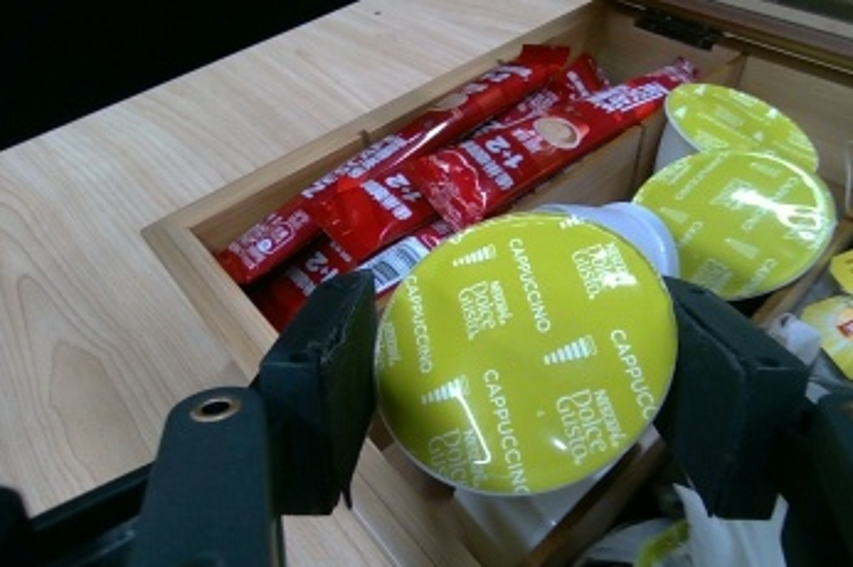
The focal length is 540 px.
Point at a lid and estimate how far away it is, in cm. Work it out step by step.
Position in the image: (526, 356)
Endpoints: (378, 354), (674, 354)
Apparent size = 674 - 378 = 296 px
Actual size ≈ 4.5 cm
Distance from the camera = focal length × actual size / apparent size = 540 × 4.5 / 296 = 8.2 cm
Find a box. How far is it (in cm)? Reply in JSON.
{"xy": [849, 107], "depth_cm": 19.5}
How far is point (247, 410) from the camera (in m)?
0.065
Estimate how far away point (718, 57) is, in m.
0.218
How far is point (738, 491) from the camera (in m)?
0.069
